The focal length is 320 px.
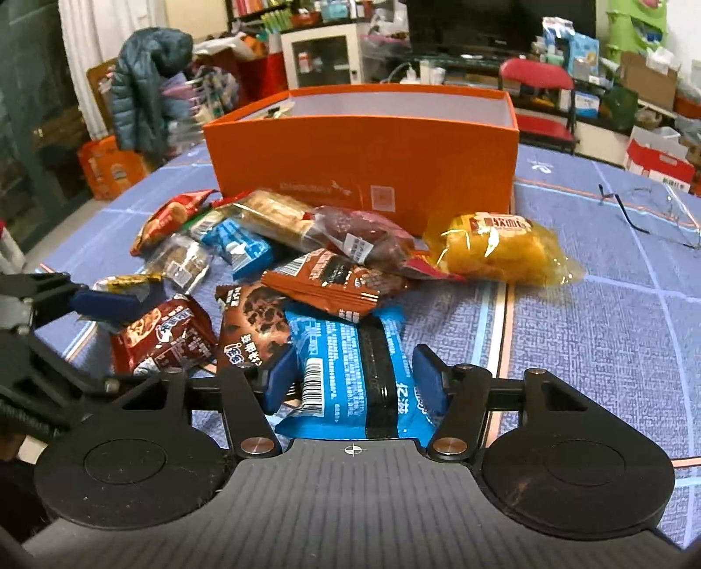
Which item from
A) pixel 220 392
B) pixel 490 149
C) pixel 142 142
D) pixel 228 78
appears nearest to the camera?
pixel 220 392

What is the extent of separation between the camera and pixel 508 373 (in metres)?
0.17

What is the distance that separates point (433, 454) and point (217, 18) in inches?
105.53

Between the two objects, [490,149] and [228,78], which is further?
[228,78]

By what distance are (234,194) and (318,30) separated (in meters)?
1.63

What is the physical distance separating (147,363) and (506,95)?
1.347ft

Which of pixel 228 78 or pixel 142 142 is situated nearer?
pixel 142 142

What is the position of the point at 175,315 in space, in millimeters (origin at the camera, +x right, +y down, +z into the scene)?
(-119, 27, 190)

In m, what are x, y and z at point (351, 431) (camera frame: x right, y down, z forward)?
(-0.002, 0.058, 0.111)

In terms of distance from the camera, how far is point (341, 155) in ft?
0.81

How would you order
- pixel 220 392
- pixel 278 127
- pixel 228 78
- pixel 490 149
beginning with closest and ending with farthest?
pixel 220 392 → pixel 490 149 → pixel 278 127 → pixel 228 78

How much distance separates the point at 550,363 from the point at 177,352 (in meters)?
0.23

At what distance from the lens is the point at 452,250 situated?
0.20m

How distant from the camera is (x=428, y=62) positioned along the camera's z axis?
130.1 centimetres

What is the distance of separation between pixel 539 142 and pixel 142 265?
1.17 meters

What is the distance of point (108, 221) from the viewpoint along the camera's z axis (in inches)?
15.44

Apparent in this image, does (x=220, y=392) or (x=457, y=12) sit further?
(x=457, y=12)

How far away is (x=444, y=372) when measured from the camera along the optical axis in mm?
95

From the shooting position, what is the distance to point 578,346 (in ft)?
0.57

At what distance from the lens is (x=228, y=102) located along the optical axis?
1.38 meters

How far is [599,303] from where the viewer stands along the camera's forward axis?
0.20 metres

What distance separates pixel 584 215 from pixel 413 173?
0.21 meters

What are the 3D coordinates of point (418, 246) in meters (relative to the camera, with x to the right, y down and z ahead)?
(0.044, -0.021, 0.233)
